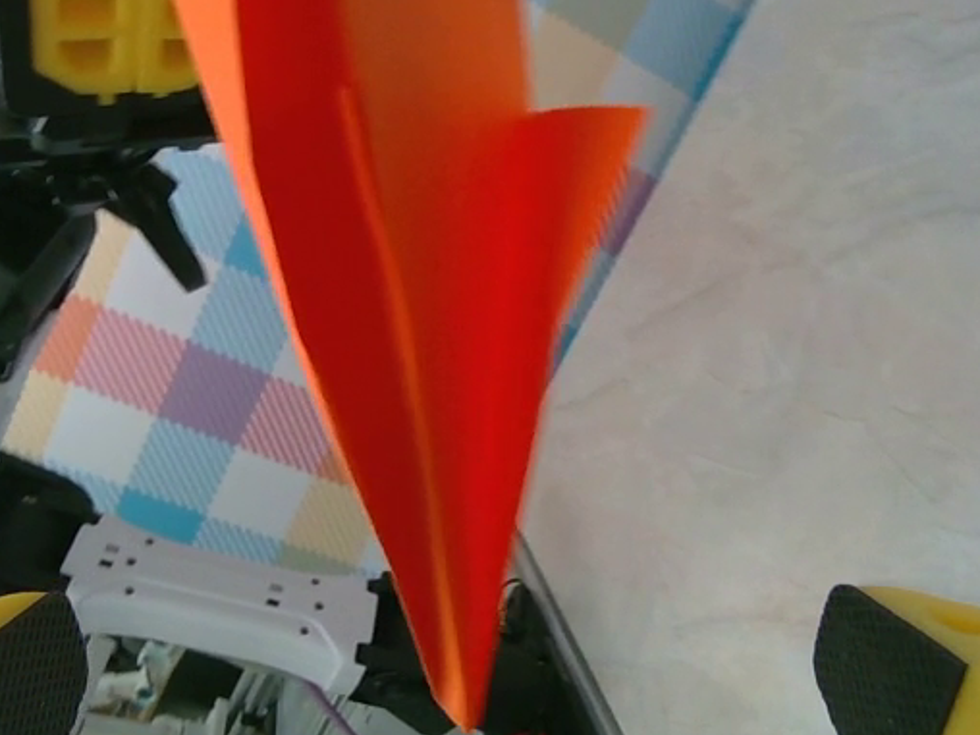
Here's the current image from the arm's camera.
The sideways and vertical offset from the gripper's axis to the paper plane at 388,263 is 0.3 inches left and 1.7 inches up.
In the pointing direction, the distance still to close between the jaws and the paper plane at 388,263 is 0.6 inches.
